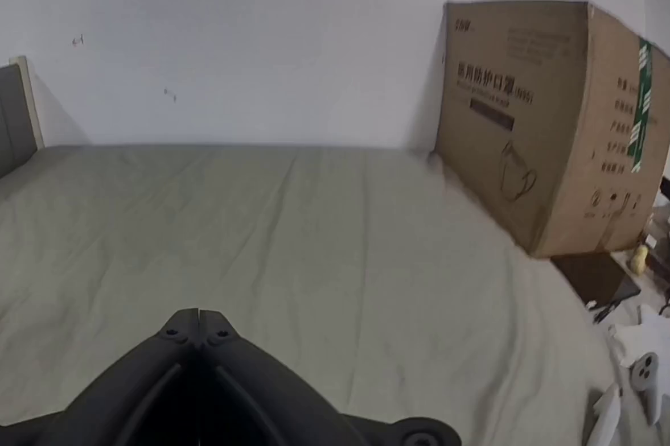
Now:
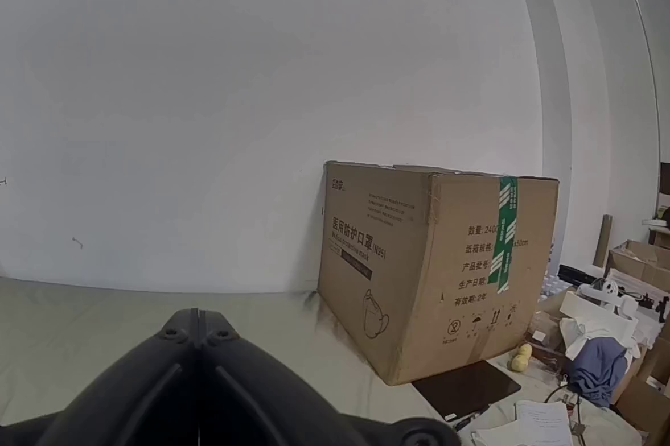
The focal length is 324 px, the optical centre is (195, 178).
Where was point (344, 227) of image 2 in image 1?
[473, 72]
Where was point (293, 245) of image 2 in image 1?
[413, 94]
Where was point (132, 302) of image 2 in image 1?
[238, 155]
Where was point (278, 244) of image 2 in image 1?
[397, 92]
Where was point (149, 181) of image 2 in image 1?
[250, 16]
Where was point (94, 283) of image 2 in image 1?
[191, 139]
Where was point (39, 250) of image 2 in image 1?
[126, 109]
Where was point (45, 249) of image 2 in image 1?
[133, 107]
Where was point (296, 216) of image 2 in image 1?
[416, 60]
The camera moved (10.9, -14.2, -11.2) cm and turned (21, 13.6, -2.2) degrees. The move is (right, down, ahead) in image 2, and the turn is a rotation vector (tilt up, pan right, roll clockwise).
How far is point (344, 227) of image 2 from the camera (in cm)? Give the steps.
Same point in image 1: (473, 72)
Lens distortion: too large to triangulate
Depth by eye: about 96.7 cm
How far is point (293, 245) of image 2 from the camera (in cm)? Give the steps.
Same point in image 1: (413, 94)
Lens distortion: too large to triangulate
Depth by eye: about 116.1 cm
